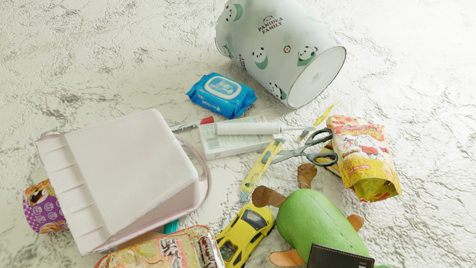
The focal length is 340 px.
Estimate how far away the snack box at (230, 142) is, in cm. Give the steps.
Edge pixels: (203, 150), (273, 136)
Physical span ~ 16.0 cm
Span in the image = sqrt((273 - 203)**2 + (150 - 136)**2) = 71 px
Depth = focal length * physical span / span in the image = 340 * 16.0 / 71 = 76.6 cm
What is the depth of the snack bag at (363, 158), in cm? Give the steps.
Edge pixels: (363, 120), (363, 201)
Physical span ~ 16.6 cm
Span in the image = 201 - 120 = 81 px
Depth = focal length * physical span / span in the image = 340 * 16.6 / 81 = 69.7 cm
